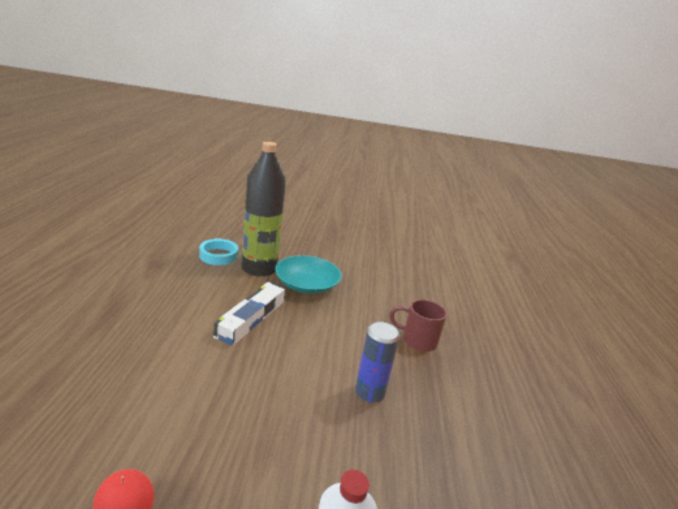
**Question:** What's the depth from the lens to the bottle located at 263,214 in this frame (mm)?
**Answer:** about 1040 mm

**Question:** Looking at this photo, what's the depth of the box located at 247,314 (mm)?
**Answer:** about 913 mm

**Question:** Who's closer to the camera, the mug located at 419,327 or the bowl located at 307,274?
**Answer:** the mug

